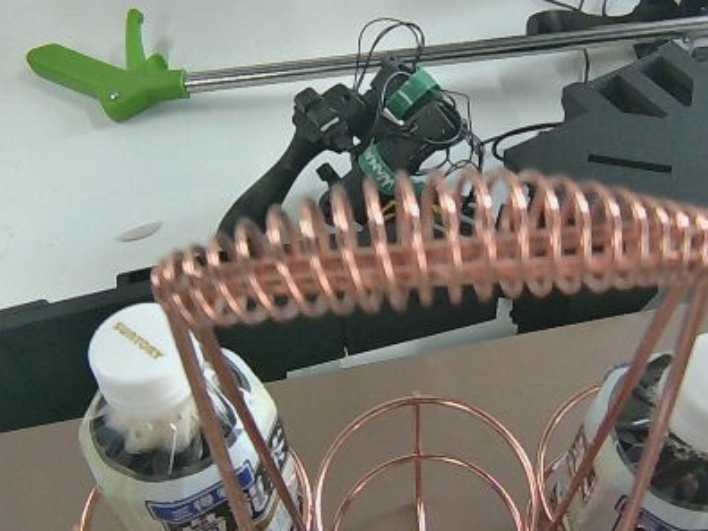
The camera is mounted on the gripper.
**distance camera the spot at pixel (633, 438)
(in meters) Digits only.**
0.254

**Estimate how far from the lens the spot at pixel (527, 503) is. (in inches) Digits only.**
17.0

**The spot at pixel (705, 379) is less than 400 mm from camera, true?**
Yes

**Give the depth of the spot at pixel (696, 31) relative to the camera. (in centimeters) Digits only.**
70.6

